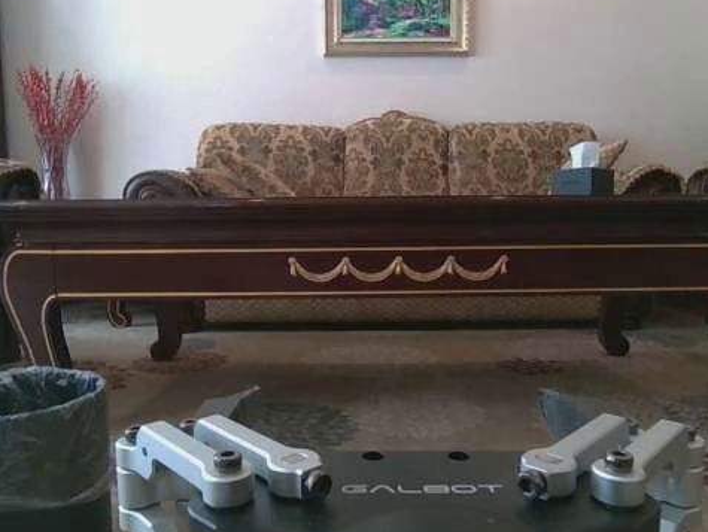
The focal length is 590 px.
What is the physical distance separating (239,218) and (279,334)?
1.219 metres

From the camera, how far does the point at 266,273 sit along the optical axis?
1216 mm

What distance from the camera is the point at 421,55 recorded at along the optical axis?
3.178m

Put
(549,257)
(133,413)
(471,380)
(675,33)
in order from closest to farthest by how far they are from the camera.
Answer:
(549,257) → (133,413) → (471,380) → (675,33)

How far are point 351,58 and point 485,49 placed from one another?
28.91 inches

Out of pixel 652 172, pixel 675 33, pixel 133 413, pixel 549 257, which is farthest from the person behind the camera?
pixel 675 33

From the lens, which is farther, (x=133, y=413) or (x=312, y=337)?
(x=312, y=337)

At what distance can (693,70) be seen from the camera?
3112 millimetres

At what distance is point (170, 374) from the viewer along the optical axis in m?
1.772

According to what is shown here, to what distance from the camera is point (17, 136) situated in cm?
328.1

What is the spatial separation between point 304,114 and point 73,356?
1.809 metres

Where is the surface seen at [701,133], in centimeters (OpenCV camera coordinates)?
(191.3, -73.2, 313.2)

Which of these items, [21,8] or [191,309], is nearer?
[191,309]

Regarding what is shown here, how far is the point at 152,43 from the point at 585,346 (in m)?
2.709

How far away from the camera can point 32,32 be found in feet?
10.602

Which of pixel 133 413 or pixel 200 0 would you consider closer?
pixel 133 413

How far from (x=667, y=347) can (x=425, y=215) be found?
129.5 cm

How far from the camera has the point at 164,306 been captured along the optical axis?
1.942m

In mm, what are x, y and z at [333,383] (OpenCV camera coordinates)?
(-58, 331, 1647)

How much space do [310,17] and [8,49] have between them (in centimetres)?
167.3

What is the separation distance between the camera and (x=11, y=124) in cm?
327.8

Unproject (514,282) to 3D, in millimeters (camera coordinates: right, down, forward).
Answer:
(334, 34, 1203)

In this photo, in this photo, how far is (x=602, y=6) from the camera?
311.2 centimetres
